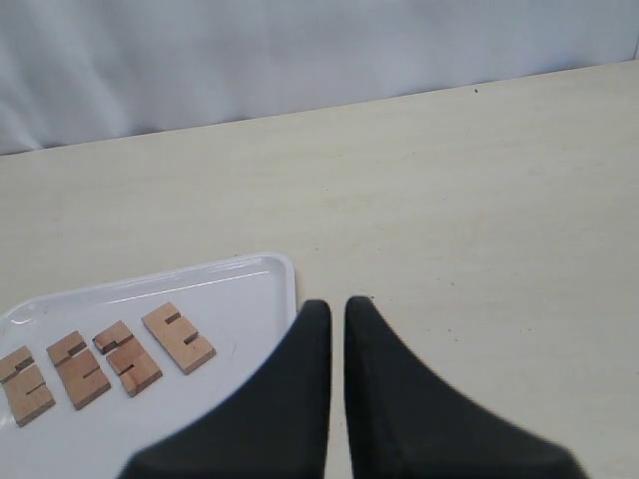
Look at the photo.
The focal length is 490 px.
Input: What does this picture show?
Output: A dark gripper is over a pale tabletop, with some brown blocks lying in a white tray on the left.
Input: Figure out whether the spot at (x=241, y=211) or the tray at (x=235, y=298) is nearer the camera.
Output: tray at (x=235, y=298)
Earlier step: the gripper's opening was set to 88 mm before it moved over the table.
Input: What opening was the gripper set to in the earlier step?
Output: 88 mm
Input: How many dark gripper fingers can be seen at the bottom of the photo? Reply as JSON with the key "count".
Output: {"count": 2}
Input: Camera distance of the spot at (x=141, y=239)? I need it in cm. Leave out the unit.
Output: 50.5
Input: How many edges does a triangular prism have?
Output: Nine edges
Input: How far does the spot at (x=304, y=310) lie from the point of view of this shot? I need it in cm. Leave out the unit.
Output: 10.9
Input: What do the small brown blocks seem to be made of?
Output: Wood
